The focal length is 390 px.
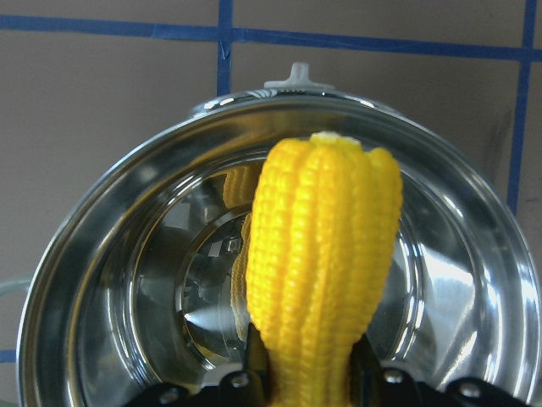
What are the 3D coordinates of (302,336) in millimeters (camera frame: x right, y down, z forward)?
(9, 45, 131)

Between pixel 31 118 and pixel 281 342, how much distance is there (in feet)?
0.806

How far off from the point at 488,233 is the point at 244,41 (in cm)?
20.5

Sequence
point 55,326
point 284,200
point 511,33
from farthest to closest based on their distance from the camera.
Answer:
point 511,33
point 55,326
point 284,200

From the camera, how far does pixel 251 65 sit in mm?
287

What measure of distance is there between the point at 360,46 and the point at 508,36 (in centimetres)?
12.3

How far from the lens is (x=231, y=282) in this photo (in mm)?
267

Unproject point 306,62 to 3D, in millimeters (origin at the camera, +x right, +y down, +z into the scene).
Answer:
(23, -105, 292)

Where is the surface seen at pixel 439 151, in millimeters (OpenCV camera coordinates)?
(75, -24, 180)

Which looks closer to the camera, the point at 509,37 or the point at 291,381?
the point at 291,381

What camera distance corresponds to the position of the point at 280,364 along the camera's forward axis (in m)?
0.134

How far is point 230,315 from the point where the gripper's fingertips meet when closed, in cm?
12.2

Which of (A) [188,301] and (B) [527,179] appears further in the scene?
(B) [527,179]

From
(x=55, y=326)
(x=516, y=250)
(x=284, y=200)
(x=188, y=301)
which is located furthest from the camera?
(x=188, y=301)

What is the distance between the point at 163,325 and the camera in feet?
0.838

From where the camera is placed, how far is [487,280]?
204 millimetres

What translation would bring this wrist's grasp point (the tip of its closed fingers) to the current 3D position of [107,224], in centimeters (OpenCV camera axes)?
(-8.3, -4.9, 0.7)

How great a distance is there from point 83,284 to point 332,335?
4.30 inches

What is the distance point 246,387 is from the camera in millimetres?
109

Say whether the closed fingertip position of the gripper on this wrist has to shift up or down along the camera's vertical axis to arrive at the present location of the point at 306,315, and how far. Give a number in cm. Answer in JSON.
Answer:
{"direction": "up", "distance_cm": 2.1}

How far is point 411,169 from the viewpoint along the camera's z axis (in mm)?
191

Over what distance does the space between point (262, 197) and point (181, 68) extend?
0.183 metres

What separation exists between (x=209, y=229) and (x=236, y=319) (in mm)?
69

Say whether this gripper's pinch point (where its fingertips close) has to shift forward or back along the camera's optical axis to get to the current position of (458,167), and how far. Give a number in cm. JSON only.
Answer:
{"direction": "forward", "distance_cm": 2.1}

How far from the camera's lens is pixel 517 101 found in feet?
1.041

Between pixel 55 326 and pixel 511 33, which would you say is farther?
pixel 511 33

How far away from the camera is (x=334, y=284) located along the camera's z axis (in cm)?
12.8
